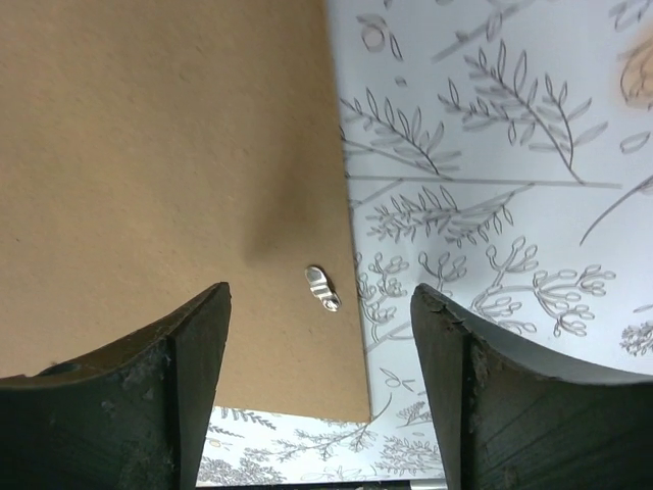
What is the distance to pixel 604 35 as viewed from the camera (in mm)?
99

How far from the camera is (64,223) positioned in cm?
17.2

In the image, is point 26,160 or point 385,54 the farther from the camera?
point 26,160

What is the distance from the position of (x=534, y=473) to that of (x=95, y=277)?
0.191m

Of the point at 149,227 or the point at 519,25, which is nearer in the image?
the point at 519,25

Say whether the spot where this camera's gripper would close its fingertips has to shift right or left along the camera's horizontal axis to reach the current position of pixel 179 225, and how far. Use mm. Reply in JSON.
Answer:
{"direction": "left", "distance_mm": 56}

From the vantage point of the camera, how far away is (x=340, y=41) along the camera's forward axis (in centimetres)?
11.1

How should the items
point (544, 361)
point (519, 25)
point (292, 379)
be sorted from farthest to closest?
1. point (292, 379)
2. point (519, 25)
3. point (544, 361)

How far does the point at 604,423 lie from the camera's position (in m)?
0.051

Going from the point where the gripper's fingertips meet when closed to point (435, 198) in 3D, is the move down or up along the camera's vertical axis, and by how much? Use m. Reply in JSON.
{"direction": "up", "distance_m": 0.034}

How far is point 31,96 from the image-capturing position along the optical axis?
0.138 meters

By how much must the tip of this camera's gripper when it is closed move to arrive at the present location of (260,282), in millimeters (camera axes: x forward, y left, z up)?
(20, 25, 2)

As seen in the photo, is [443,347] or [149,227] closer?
[443,347]

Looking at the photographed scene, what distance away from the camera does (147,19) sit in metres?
0.116

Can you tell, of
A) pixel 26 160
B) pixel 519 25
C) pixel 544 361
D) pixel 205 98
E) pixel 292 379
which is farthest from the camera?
pixel 292 379

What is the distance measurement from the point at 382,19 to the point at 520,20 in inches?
1.38

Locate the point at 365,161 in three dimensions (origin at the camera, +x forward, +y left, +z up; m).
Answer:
(0.131, -0.013, 0.028)

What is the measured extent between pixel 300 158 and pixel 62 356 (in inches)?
8.14

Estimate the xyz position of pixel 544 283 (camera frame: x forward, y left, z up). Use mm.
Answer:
(144, -80, -13)

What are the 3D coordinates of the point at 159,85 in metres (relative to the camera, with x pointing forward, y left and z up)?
(0.127, 0.053, 0.052)

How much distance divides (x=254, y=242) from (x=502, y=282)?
9.5 cm

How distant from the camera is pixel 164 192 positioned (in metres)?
0.151

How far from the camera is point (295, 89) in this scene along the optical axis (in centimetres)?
12.0

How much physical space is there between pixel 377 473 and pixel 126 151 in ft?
0.746

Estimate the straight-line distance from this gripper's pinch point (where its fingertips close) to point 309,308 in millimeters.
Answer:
25

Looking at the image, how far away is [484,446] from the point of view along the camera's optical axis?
3.29 inches

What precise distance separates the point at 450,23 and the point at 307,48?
39 millimetres
